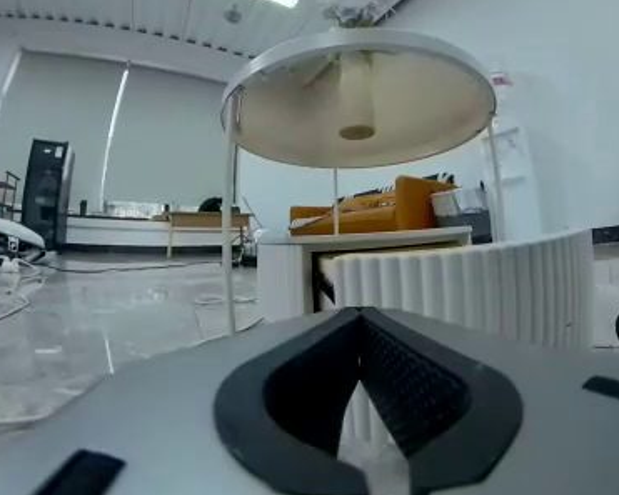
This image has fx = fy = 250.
The orange sofa seen at x=399, y=204 appears at a camera distance of 1.46 meters.
The camera sees the spot at x=150, y=122 at a depth of 2.90 meters.
In the real scene, the orange sofa seen at x=399, y=204 and the spot at x=447, y=37 are separated by 1.69 meters, point to point.
The distance separating the spot at x=150, y=122 and the spot at x=503, y=287 is roughly 3.92 meters.
Along the camera's viewing axis, the spot at x=374, y=102 is 0.39 meters out.
The spot at x=503, y=287 and the spot at x=120, y=217 differ in depth, and the closer of them is the spot at x=503, y=287.
Between the spot at x=120, y=217 and the spot at x=219, y=185, the distance is 1.34 meters.
